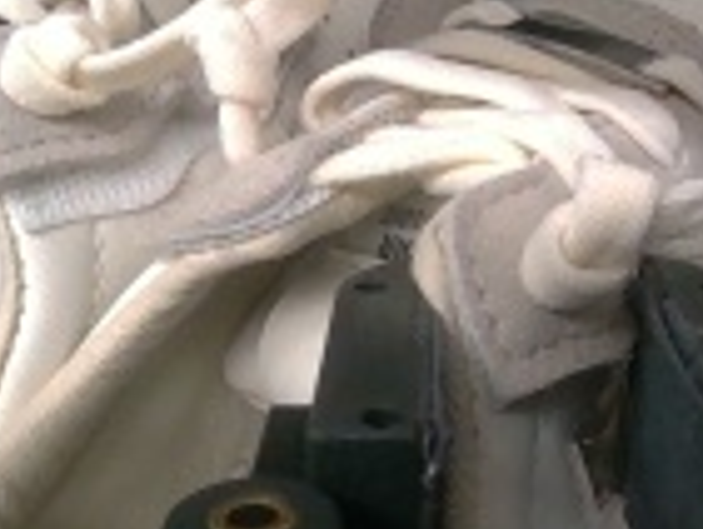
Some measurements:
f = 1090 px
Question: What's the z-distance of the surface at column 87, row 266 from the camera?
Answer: 0.117 m.

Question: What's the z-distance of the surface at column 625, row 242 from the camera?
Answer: 0.093 m.

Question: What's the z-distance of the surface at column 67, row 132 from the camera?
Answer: 0.118 m.

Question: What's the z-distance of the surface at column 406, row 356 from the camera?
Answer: 0.083 m.

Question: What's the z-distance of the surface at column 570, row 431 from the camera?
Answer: 0.096 m.

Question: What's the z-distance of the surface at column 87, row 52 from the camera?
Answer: 0.116 m.

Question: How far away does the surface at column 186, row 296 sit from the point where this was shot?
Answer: 0.110 m.

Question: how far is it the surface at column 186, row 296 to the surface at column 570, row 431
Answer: 0.041 m.

